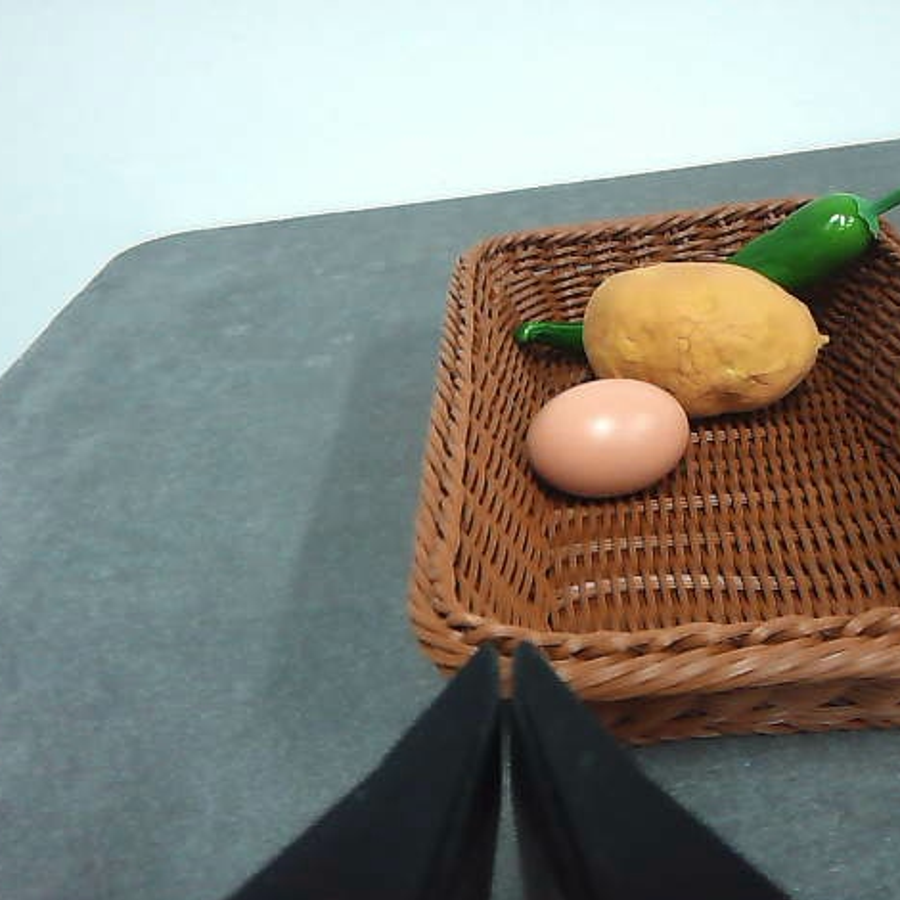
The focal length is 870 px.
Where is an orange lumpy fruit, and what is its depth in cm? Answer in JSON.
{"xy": [703, 336], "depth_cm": 33.0}
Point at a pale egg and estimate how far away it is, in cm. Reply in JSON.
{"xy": [607, 437], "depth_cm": 30.7}
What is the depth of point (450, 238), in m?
0.634
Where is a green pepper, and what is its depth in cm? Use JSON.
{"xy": [809, 238], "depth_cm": 37.4}
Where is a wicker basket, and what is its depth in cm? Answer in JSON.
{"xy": [742, 642], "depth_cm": 19.5}
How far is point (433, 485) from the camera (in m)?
0.259
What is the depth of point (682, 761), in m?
0.244
